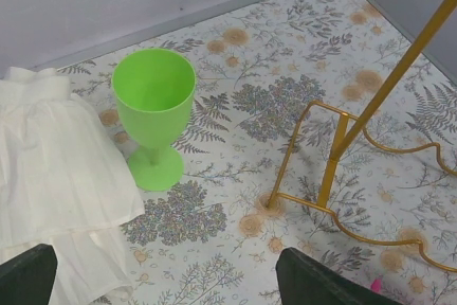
Could a parallel gripper set to 5 inches close around the lime green goblet located at (153, 79)? yes
Roughly how far is the white cloth located at (22, 169) from the lime green goblet located at (153, 79) in the actual scene? Say it as you would aloud. seven inches
Depth to the white cloth located at (22, 169), please. Say it as you would aloud. nineteen inches
